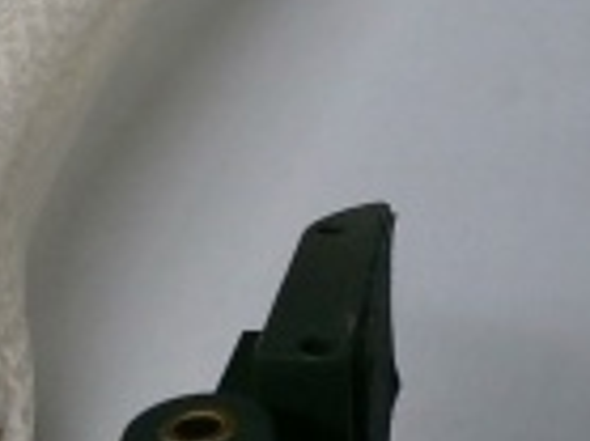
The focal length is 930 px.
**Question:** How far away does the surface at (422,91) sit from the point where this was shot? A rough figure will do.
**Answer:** The surface at (422,91) sits about 0.20 m away.

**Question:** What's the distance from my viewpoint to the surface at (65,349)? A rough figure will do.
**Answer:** That's 0.19 m.

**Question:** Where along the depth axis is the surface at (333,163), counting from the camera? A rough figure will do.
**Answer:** The depth is 0.20 m.

